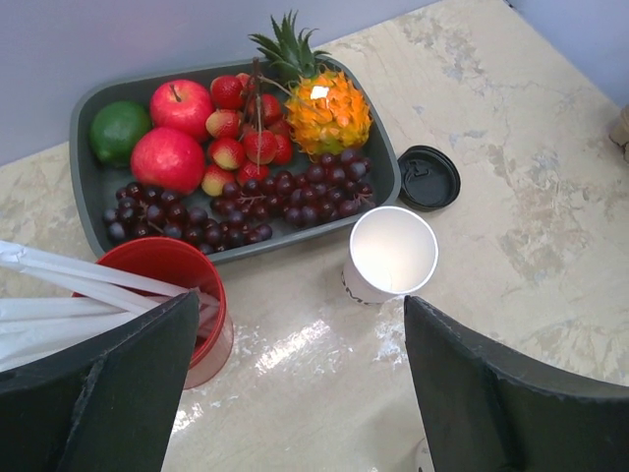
Would a 4 cm slot accommodate the lidless white cup at pixel (x=394, y=250) widthwise?
no
In this image, which is closer: the lidless white cup at pixel (x=394, y=250) or the red cup at pixel (x=167, y=260)?
the red cup
